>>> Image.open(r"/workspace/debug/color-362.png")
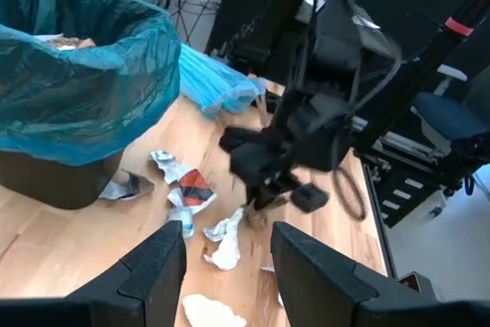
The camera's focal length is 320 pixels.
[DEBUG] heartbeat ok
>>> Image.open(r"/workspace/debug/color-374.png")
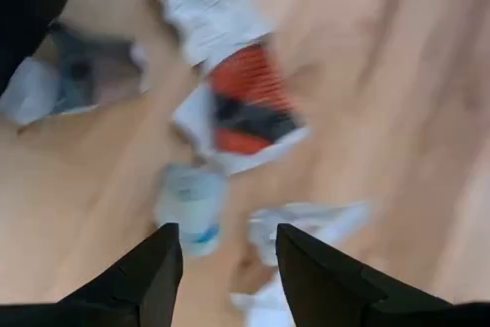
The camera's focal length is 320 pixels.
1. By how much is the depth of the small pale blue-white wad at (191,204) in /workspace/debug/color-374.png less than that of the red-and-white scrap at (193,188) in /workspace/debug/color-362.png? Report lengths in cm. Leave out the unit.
33.4
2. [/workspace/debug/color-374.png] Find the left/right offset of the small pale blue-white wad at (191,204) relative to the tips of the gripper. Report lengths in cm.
1.5 left
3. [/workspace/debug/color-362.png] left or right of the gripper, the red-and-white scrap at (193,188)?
left
